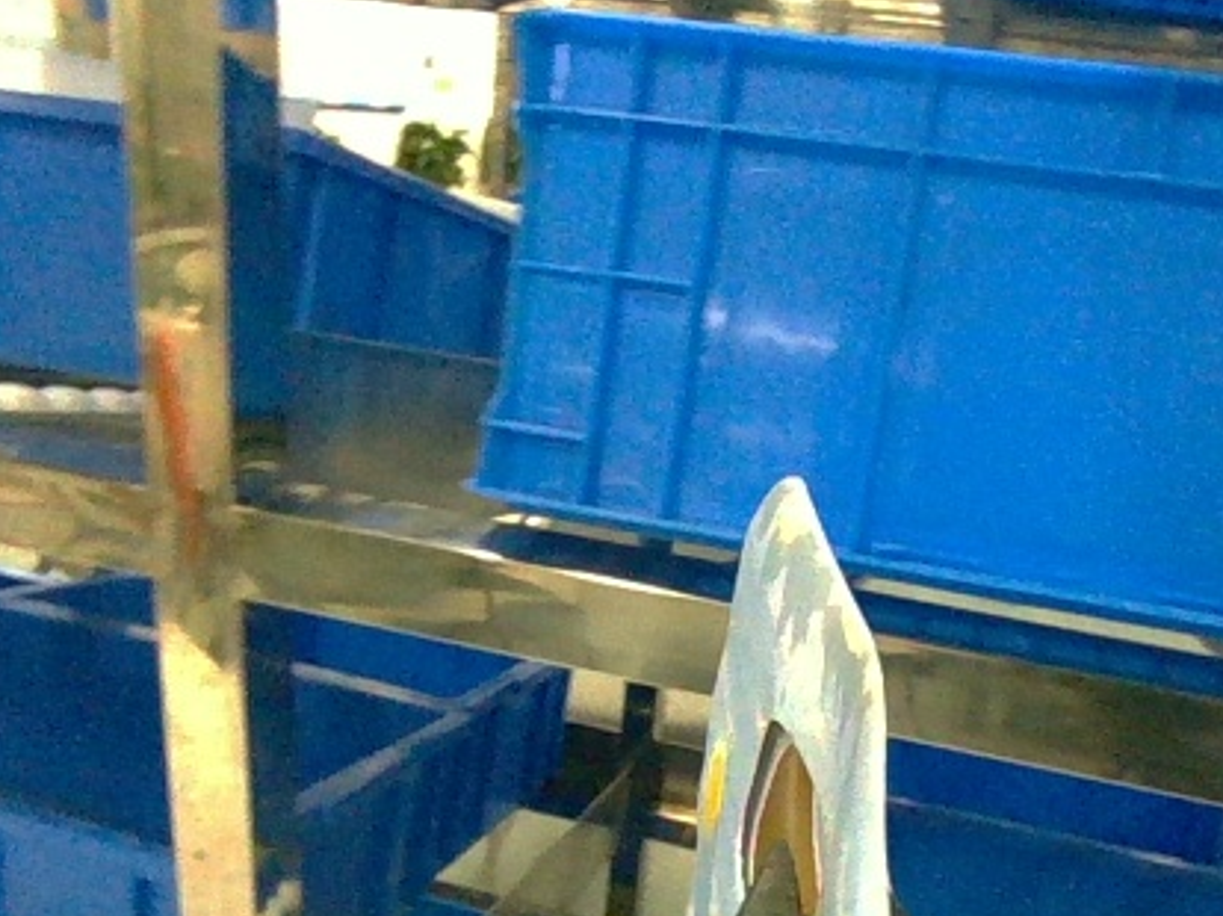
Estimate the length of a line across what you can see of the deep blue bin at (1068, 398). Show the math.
Physical size ≈ 16.0 cm
Endpoints: (1048, 602), (1101, 67)
Size in the image = sqrt((1101 - 1048)^2 + (602 - 67)^2) = 538 px
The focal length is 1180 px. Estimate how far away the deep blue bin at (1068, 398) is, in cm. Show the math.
Distance from the camera = focal length * physical size / size in the image = 1180 * 16.0 / 538 = 35.1 cm
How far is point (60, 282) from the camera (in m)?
0.780
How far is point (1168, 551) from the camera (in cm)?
35.6
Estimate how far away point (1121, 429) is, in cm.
35.4
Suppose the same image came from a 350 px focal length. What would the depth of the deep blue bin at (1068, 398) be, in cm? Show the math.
Distance from the camera = focal length * physical size / size in the image = 350 * 16.0 / 538 = 10.4 cm
